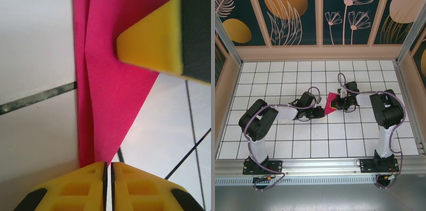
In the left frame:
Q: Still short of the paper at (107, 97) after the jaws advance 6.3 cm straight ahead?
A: No.
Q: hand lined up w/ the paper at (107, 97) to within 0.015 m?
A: No.
